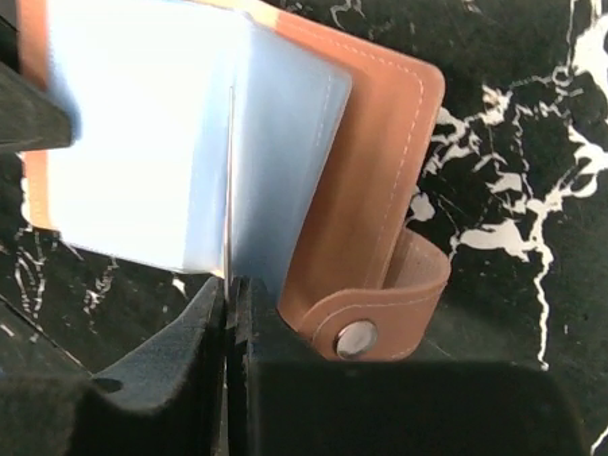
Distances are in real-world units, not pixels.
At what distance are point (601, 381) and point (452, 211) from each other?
65 mm

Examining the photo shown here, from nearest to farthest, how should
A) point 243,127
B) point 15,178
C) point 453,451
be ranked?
point 453,451 → point 243,127 → point 15,178

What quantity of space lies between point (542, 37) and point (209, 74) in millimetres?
89

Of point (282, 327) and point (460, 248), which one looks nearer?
point (282, 327)

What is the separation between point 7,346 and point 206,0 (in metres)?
0.274

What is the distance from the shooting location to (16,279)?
0.939 ft

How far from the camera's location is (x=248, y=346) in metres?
0.092

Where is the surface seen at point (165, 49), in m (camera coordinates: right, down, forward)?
(-0.041, -0.053, 0.155)

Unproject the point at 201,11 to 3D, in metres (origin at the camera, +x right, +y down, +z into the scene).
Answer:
(-0.029, -0.061, 0.147)

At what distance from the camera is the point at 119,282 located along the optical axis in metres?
0.245

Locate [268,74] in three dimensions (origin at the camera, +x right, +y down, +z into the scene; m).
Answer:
(-0.009, -0.040, 0.139)

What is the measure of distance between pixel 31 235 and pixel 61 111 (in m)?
0.120

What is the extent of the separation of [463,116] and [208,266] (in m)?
0.099

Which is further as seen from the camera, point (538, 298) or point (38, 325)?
point (38, 325)

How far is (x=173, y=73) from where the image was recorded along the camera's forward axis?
157 millimetres

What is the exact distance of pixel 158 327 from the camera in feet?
0.797

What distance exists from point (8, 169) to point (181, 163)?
0.438 ft

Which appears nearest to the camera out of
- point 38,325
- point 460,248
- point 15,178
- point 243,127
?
point 243,127

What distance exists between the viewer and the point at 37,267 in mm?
272

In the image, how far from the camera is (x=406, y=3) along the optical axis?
14.6 cm

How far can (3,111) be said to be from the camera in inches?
6.31

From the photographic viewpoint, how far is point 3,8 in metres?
0.215

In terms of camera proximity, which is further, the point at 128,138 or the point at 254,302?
the point at 128,138
